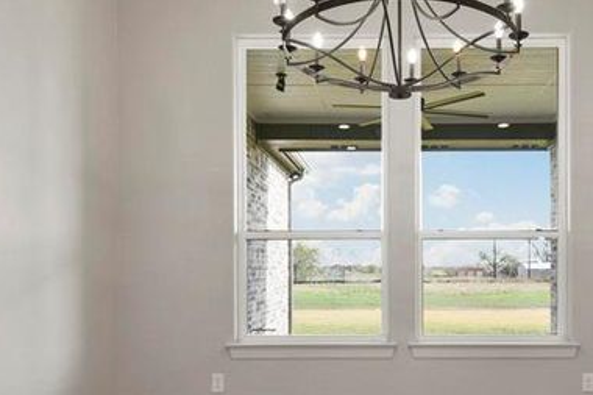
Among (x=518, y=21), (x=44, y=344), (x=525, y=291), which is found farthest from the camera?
(x=525, y=291)

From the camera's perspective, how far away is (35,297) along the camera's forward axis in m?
3.38

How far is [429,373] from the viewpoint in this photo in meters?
4.00

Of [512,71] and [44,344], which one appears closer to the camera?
[44,344]

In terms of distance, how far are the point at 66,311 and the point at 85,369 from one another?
1.34 feet

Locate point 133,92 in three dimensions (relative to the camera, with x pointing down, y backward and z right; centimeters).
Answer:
(-65, -445, -102)

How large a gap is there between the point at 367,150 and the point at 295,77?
67cm

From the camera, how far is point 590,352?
3870 mm

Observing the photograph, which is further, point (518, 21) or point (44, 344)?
point (44, 344)

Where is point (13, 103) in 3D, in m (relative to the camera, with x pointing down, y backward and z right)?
(-0.42, -3.33, -1.31)

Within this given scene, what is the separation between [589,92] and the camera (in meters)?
4.04

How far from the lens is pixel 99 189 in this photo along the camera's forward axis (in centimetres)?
414

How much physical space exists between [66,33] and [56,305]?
1.49m

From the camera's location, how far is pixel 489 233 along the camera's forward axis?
4133 millimetres

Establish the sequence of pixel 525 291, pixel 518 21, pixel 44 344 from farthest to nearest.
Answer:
pixel 525 291, pixel 44 344, pixel 518 21

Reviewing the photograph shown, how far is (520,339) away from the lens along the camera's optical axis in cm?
400

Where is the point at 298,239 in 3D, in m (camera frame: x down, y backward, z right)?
(0.29, -4.33, 0.04)

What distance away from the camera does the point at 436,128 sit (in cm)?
425

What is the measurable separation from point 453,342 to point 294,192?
1.45 m

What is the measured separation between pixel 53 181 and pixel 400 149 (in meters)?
2.05

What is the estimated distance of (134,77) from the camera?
14.6ft

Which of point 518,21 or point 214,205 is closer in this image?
point 518,21

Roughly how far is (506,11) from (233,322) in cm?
275
